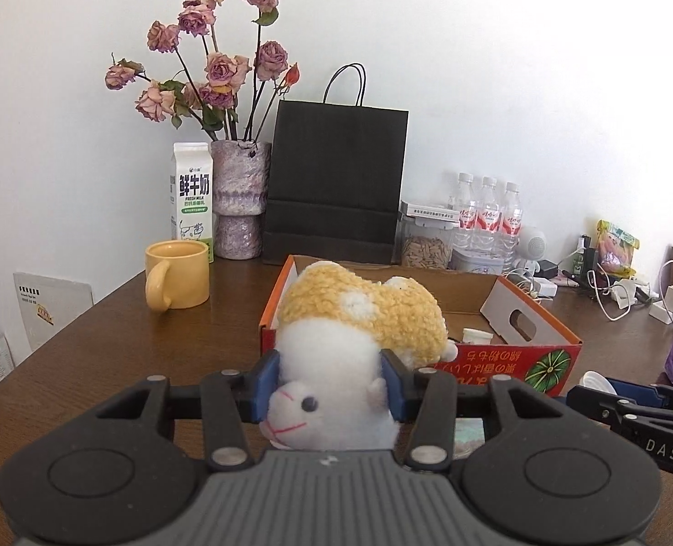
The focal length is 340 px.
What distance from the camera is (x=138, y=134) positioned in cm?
69.2

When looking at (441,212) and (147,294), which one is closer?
(147,294)

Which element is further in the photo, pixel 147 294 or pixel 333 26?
pixel 333 26

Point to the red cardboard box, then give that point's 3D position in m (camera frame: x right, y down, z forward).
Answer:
[510,361], at (0.165, 0.084, 0.286)

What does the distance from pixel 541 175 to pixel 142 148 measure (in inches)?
39.44

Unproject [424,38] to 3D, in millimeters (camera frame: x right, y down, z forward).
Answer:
(206, -544, 632)

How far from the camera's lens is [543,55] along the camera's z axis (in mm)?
626

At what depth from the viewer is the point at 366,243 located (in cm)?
66.2

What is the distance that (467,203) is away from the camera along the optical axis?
28.34 inches

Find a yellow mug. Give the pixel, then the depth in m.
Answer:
[179,274], 0.422 m

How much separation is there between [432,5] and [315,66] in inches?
13.16

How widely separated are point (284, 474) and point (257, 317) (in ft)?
1.337

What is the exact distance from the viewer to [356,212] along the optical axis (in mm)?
646

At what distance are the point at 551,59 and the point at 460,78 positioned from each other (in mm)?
301

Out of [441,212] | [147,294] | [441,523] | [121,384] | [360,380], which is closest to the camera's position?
[441,523]

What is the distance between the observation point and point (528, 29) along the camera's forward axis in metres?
0.606

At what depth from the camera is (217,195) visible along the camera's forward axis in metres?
0.625

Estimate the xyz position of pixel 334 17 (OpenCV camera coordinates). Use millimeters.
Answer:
(-1, -586, 618)

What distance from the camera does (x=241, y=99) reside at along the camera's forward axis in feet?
2.166
